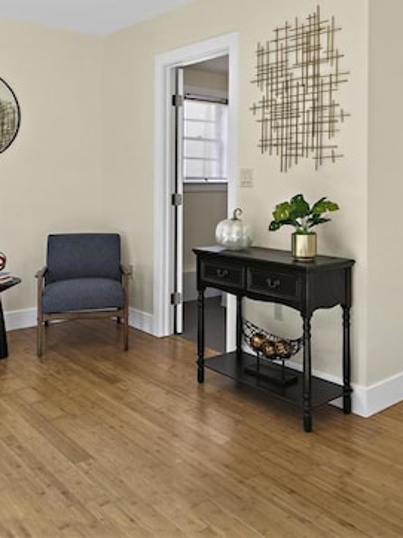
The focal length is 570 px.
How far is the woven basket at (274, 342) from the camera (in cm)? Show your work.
Opposite edges: (243, 331), (300, 350)
Actual span ~ 33.1 cm
Apparent span = sqrt((300 - 243)**2 + (350 - 331)**2) = 60 px
Distance = focal length * actual span / apparent span = 570 * 33.1 / 60 = 314.4 cm
